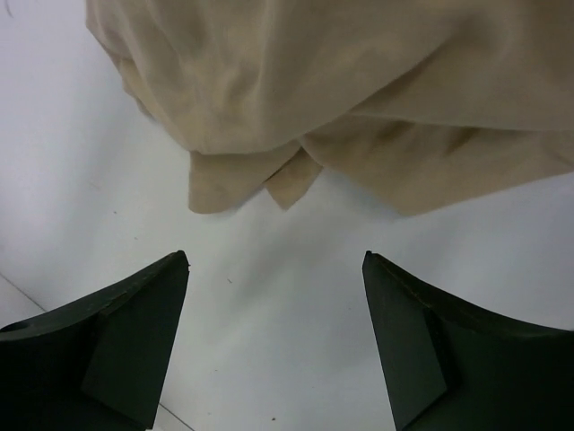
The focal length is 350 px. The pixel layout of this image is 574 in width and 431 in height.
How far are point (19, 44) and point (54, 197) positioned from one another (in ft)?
0.397

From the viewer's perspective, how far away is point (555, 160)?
0.605 ft

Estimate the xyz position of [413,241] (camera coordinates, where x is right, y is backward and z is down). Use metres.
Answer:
(0.079, -0.225, 0.017)

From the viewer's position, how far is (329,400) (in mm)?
282

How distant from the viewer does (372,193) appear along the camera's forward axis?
205 millimetres

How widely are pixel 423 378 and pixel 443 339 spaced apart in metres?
0.017

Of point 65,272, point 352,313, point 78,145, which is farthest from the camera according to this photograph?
point 65,272

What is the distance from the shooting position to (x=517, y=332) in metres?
0.062

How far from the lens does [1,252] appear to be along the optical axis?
0.346 meters

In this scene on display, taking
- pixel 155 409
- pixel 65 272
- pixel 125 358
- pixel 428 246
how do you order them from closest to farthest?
pixel 125 358
pixel 155 409
pixel 428 246
pixel 65 272

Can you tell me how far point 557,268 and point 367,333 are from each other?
125 millimetres

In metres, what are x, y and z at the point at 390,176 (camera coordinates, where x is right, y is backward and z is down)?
(0.058, -0.202, -0.023)

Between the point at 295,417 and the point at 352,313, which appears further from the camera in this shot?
the point at 295,417

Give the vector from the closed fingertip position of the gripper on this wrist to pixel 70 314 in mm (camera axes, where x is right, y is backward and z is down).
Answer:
(-45, 67, 5)

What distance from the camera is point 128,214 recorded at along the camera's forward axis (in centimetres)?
28.6

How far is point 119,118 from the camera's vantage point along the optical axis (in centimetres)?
26.2

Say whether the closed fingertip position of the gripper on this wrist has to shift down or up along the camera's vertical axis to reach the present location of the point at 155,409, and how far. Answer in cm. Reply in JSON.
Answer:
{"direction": "down", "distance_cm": 4.5}

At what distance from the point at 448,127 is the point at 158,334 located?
17.2 centimetres

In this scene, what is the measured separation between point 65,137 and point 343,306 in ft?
0.845

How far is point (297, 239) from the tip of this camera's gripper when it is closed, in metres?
0.100

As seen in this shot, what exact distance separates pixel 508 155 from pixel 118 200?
0.905 feet

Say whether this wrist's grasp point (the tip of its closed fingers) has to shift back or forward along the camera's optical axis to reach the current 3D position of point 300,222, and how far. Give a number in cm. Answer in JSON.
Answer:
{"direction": "forward", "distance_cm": 9.5}

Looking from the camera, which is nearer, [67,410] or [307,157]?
[67,410]

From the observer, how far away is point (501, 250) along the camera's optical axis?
211 mm

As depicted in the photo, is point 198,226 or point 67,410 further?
point 198,226

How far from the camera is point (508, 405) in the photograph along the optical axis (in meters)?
0.057

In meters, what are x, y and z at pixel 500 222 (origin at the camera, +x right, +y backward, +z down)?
(0.125, -0.206, 0.004)
